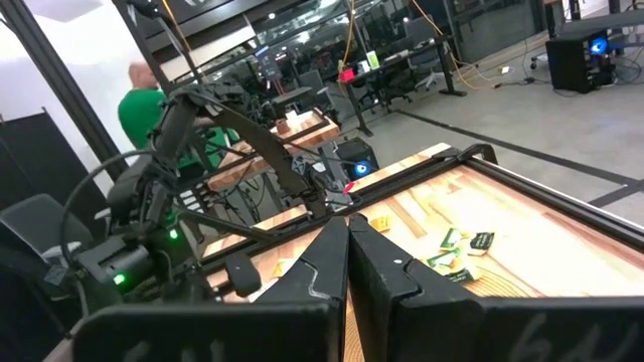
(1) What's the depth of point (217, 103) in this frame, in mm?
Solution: 553
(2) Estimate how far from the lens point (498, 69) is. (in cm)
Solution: 451.4
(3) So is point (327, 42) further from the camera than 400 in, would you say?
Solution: No
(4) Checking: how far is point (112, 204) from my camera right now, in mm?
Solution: 417
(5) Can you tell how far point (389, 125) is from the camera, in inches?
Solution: 178.8
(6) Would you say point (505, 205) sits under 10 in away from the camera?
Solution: No
